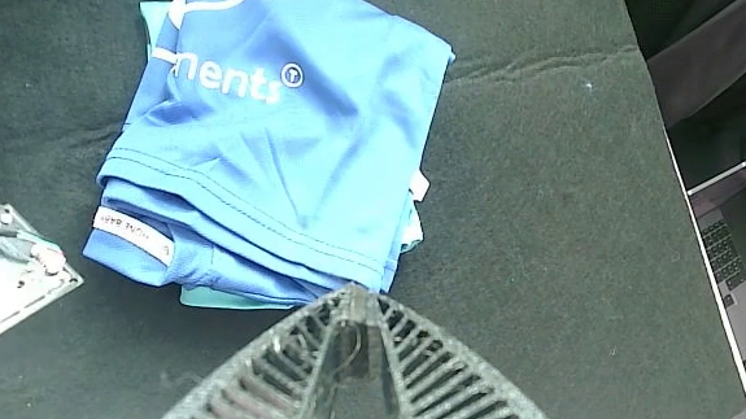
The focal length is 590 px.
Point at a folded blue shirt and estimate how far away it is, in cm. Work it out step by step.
Pixel: (287, 129)
Endpoints: (131, 107), (426, 182)
Size in pixels = sqrt((426 - 131)^2 + (182 - 107)^2) = 304 px
Physical size ≈ 17.1 cm
Depth = focal length * physical size / size in pixels = 590 * 17.1 / 304 = 33.2 cm
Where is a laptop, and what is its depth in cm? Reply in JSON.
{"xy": [734, 260], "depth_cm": 92.8}
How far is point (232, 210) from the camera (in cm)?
29.7
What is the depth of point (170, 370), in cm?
31.5
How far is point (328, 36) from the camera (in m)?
0.339
